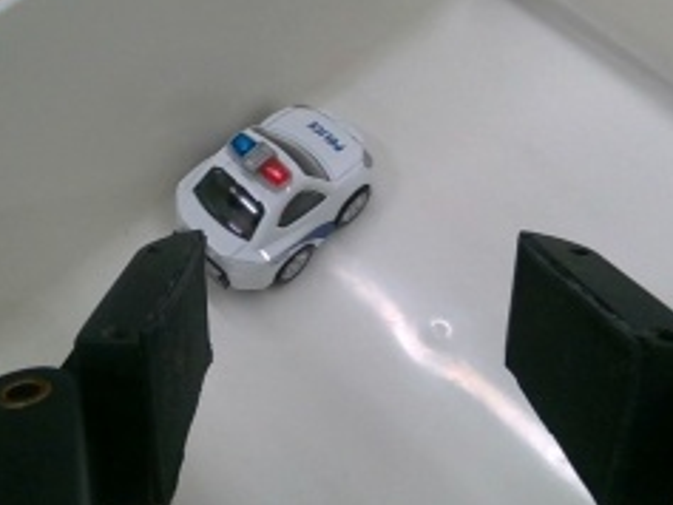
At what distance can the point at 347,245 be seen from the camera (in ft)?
0.668

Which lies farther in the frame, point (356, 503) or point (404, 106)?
point (404, 106)

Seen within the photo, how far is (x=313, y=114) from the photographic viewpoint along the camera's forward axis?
0.198m

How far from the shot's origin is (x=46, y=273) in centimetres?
18.7

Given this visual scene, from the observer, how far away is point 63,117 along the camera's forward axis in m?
0.153

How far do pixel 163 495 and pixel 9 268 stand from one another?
0.126 m

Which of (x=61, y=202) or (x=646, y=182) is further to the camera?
(x=646, y=182)

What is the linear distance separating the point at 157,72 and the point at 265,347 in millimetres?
87

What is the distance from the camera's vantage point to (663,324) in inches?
2.95

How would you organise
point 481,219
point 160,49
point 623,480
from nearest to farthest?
point 623,480
point 160,49
point 481,219

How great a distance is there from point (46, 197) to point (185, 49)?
56mm

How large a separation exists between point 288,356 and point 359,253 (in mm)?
40

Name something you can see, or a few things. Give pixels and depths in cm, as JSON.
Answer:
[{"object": "small white toy police car", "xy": [279, 194], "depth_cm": 17.5}]

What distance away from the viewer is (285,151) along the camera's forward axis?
0.597ft

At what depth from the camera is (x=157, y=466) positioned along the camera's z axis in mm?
74

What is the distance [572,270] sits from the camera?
0.088 meters

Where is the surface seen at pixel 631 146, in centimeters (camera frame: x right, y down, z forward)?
(10.1, -3.7, 21.5)

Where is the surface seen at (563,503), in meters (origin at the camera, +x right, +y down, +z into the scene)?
(0.063, 0.070, 0.175)
